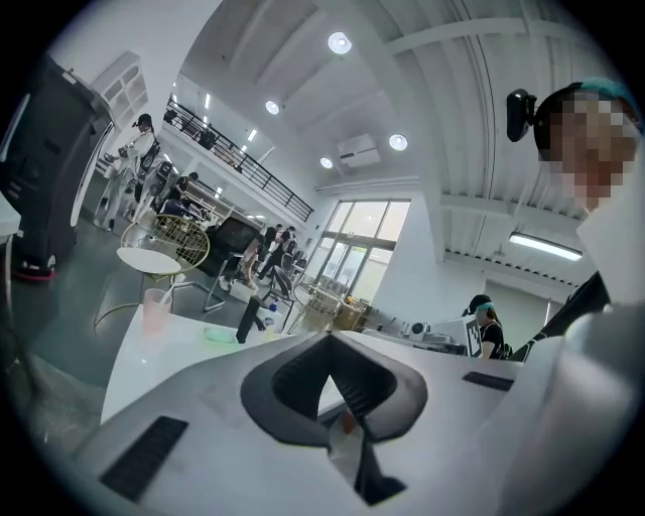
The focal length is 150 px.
camera distance: the spot at <221, 303> less than the spot at <377, 307>? Yes or no?
Answer: yes
What distance separates the spot at <376, 320> from the camera?
Answer: 3.28 m
Please report the distance between the lens and the spot at <227, 183>.
Answer: 4.61 m
